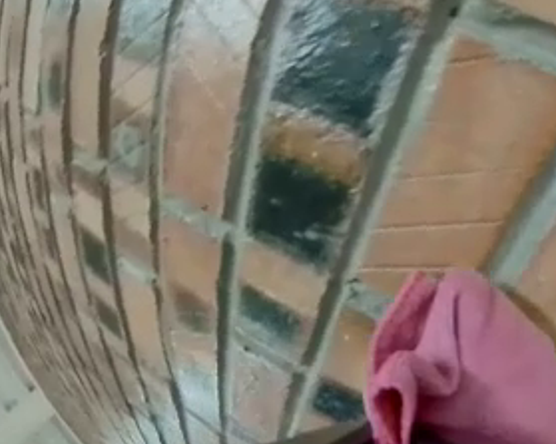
Prompt: Would the surface at (279, 299) be more than 10 in from the camera in this shot?
Response: No.

Prompt: How far back is the surface at (206, 351) relative to the surface at (319, 311), as seen by the camera?
Response: Approximately 3.0 in.

Prompt: How far is the surface at (551, 12) to the surface at (311, 124)?
Response: Approximately 3.9 in.

Prompt: Which is closer to the camera if you compare the surface at (124, 212) and the surface at (423, 271)?
Response: The surface at (423, 271).

Prompt: Would you say the surface at (311, 124) or the surface at (551, 12) is farther from the camera?
Response: The surface at (311, 124).

